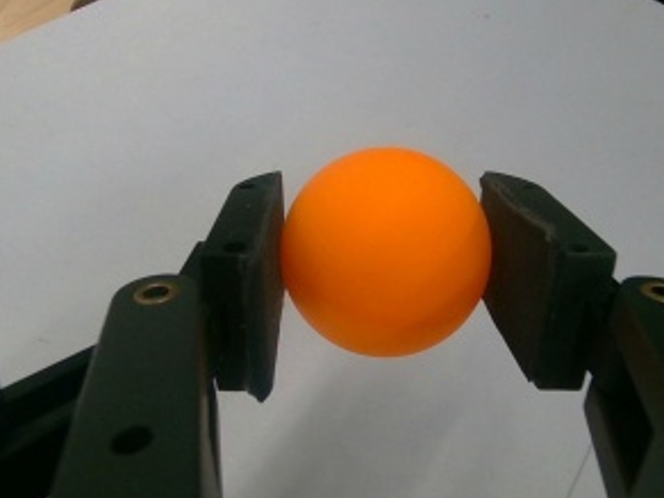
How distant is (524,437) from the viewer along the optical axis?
15.8cm

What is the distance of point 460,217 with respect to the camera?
0.10 metres

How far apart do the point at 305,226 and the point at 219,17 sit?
8.11 inches

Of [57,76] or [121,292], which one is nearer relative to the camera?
[121,292]

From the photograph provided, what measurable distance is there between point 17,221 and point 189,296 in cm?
14.1

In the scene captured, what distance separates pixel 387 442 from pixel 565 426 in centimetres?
6.1

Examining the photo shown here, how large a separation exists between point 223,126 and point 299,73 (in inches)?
2.03

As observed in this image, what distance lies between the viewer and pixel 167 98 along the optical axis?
0.23 m

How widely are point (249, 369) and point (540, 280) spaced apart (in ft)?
0.18

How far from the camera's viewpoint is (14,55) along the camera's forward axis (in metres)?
0.23

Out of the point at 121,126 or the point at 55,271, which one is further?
the point at 121,126

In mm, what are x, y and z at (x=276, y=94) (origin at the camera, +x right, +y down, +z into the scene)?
(-26, -73, 235)

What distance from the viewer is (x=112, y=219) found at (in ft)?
0.61

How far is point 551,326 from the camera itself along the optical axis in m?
0.08

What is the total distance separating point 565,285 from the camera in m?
0.08

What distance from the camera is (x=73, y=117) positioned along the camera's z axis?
21.3cm

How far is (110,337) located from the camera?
6.8cm

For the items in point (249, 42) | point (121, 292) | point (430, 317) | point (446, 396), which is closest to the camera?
point (121, 292)

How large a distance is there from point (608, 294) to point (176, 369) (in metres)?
0.07

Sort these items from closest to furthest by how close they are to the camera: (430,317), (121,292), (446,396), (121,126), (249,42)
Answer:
(121,292)
(430,317)
(446,396)
(121,126)
(249,42)

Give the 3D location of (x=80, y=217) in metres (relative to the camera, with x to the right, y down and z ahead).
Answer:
(-0.093, -0.012, 0.186)

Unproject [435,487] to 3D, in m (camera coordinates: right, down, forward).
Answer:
(0.031, 0.072, 0.146)

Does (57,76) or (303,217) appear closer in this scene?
(303,217)
